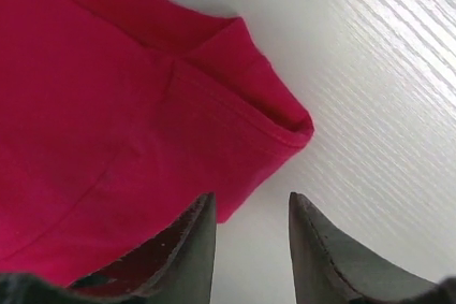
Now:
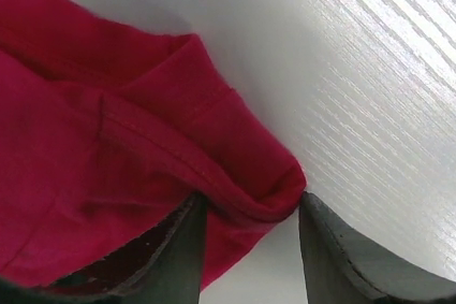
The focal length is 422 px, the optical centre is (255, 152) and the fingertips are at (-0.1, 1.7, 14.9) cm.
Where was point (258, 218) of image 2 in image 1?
[283, 143]
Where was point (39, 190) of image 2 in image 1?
[120, 127]
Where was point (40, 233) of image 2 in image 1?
[117, 161]
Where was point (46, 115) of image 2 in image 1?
[133, 74]
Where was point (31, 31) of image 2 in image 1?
[128, 13]
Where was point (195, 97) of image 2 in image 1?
[238, 61]
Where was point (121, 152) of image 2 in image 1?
[183, 102]
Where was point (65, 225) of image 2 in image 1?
[134, 155]
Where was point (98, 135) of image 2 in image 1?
[166, 89]
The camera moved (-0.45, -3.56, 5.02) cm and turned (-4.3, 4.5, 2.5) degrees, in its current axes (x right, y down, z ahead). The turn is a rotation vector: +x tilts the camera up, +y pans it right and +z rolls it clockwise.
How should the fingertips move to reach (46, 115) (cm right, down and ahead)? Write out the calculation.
Match in image 1: (133, 74)
Lens distortion: small
Without the rotation = (133, 74) rotated by (4.3, -4.5, -2.5) degrees = (90, 45)
Shift in y = 45 - 115 = -70 px
Pixels from centre = 45 - 152 = -107 px
Depth = (focal length · move down - pixels from centre · move ahead) / shift = (422 · (-3.56) - (-107) · 5.02) / (-70) = (-1502.32 - (-537.14)) / (-70) = -965.18 / (-70) = 13.8 cm
Right of the camera = (x - centre x) · depth / focal length = (46 - 255) · 13.8 / 422 = -6.8 cm
Down from the camera = (y - centre y) · depth / focal length = (115 - 152) · 13.8 / 422 = -1.2 cm
From the fingertips = (right, down, depth) - fingertips = (-6.8, -1.2, 13.8) - (-0.1, 1.7, 14.9) = (-6.7, -2.9, -1.1) cm
If I closed now, would that point be between the fingertips? no
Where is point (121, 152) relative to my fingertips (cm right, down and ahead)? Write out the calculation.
Match in image 1: (183, 102)
Lens distortion: small
Without the rotation = (183, 102) rotated by (4.3, -4.5, -2.5) degrees = (144, 72)
Shift in y = 72 - 152 = -80 px
Pixels from centre = 72 - 152 = -80 px
Depth = (focal length · move down - pixels from centre · move ahead) / shift = (422 · (-3.56) - (-80) · 5.02) / (-80) = (-1502.32 - (-401.6)) / (-80) = -1100.72 / (-80) = 13.8 cm
Right of the camera = (x - centre x) · depth / focal length = (121 - 255) · 13.8 / 422 = -4.4 cm
Down from the camera = (y - centre y) · depth / focal length = (152 - 152) · 13.8 / 422 = 0.0 cm
From the fingertips = (right, down, depth) - fingertips = (-4.4, 0.0, 13.8) - (-0.1, 1.7, 14.9) = (-4.3, -1.7, -1.1) cm
If I closed now, would that point be between the fingertips? no
